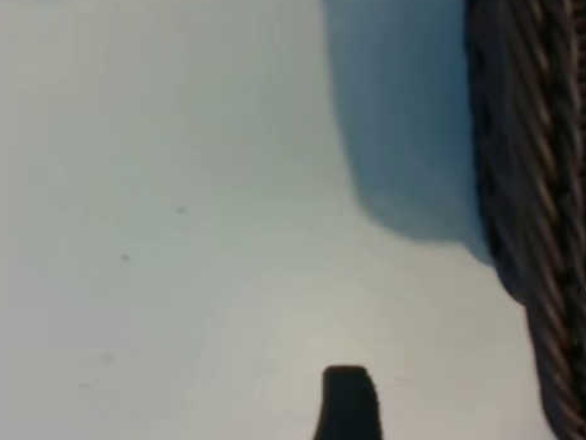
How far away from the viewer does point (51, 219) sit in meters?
0.239

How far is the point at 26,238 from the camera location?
0.239m

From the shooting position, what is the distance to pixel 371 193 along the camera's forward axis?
0.871 feet

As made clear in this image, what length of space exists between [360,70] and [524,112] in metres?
0.088

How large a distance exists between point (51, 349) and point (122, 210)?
0.195 ft

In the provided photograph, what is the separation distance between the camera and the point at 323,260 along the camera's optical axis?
0.266m

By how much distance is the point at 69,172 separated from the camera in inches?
9.34

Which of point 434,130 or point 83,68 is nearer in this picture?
point 83,68

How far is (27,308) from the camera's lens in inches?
9.60

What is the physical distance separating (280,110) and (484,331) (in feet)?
0.427

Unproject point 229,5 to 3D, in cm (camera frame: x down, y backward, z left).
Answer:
(-7.9, -23.8, 2.3)

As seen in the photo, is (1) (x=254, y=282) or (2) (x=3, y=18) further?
(1) (x=254, y=282)

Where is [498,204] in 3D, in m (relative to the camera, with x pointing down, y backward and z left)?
(-0.006, -0.243, -0.074)

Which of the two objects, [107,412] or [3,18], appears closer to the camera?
[3,18]

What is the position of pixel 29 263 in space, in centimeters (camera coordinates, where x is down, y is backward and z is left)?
(1.6, -24.1, 9.7)

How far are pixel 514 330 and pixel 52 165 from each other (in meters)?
0.202

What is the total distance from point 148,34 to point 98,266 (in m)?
0.088

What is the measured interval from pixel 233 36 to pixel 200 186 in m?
0.057

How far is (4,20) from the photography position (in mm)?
222

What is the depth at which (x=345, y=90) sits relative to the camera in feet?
0.835

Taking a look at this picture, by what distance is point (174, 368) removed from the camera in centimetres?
26.1
